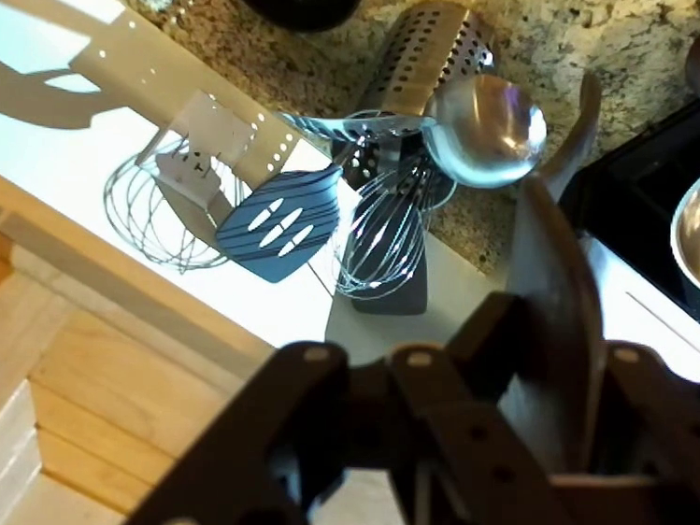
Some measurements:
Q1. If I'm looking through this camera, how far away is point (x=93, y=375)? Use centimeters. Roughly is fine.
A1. 23 centimeters

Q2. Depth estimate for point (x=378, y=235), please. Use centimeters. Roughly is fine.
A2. 62 centimeters

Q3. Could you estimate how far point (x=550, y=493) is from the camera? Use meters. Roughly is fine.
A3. 0.08 meters

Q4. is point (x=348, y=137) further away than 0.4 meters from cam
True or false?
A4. True

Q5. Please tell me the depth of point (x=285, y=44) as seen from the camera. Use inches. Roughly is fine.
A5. 30 inches

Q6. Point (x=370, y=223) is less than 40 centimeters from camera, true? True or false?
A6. False

